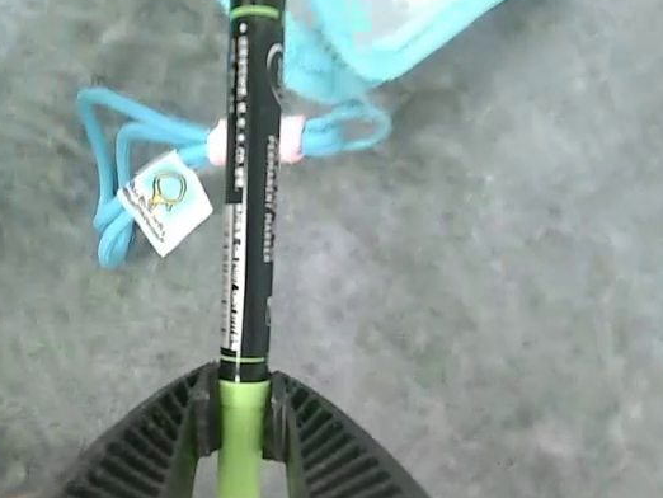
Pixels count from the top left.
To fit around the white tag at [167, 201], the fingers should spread 33 millimetres.
